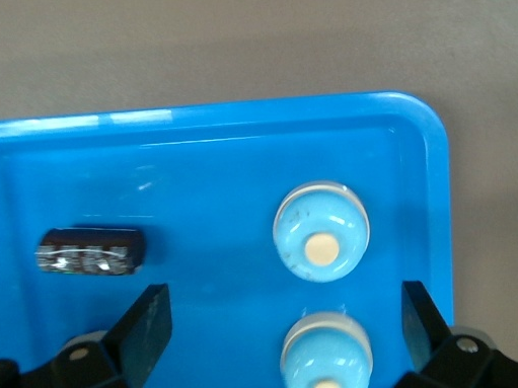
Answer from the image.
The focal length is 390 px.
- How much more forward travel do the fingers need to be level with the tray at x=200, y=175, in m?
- Around 0.114 m to go.
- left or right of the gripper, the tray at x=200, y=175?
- Hmm, left.
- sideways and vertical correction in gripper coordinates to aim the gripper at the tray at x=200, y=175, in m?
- Move 0.066 m left and 0.026 m up.
